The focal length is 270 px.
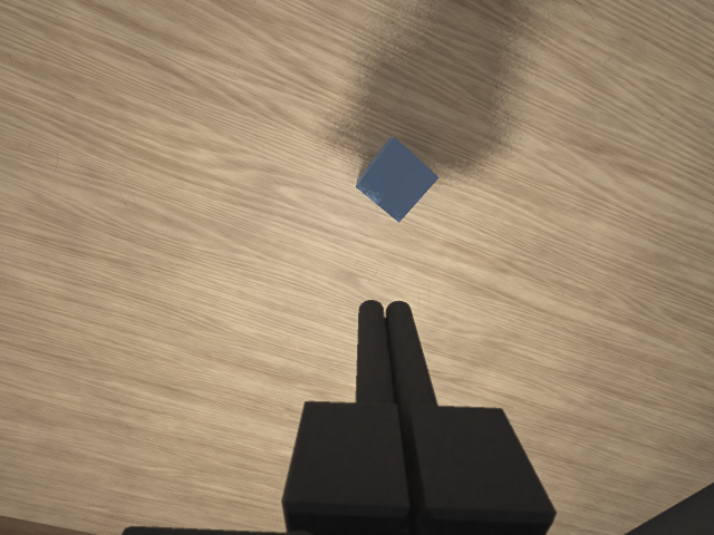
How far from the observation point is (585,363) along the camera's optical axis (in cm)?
25.5

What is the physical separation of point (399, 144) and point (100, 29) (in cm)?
18.7

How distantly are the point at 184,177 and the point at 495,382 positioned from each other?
1.059 ft

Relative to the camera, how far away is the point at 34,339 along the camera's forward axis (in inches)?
10.32

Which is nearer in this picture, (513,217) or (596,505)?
(513,217)

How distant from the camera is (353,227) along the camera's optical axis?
0.20m

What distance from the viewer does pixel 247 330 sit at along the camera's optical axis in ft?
0.82

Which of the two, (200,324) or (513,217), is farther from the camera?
(200,324)

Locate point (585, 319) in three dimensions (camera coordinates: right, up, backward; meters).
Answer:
(0.196, -0.044, -0.234)

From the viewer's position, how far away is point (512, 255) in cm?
21.1

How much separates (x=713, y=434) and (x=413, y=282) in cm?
37.9

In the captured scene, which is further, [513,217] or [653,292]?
[653,292]

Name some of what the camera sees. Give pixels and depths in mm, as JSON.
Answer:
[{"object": "cube", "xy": [395, 180], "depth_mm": 157}]

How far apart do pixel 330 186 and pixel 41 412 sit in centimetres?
42.2

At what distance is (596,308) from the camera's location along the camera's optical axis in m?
0.23

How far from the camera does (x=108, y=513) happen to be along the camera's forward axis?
40.3 cm

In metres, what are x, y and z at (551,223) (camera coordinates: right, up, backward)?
(0.142, 0.032, -0.199)

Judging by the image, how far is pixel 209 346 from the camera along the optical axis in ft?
0.85
